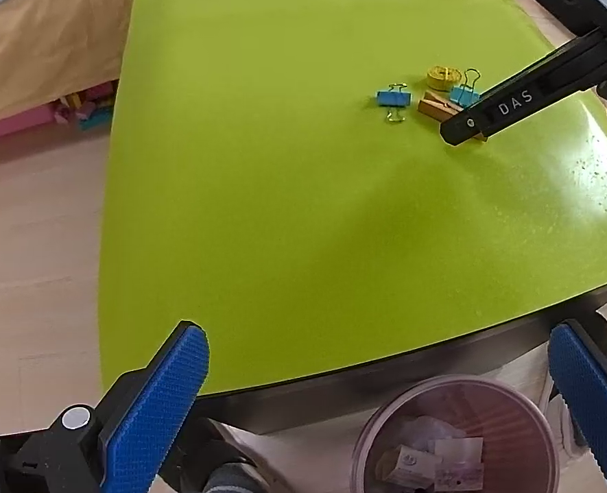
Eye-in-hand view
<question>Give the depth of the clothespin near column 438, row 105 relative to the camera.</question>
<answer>roughly 0.298 meters</answer>
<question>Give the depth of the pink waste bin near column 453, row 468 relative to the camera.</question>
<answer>roughly 0.477 meters</answer>
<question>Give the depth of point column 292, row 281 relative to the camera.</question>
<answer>roughly 0.246 meters</answer>
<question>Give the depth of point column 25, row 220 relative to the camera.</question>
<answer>roughly 0.719 meters</answer>
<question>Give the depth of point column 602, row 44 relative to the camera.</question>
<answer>roughly 0.140 meters</answer>
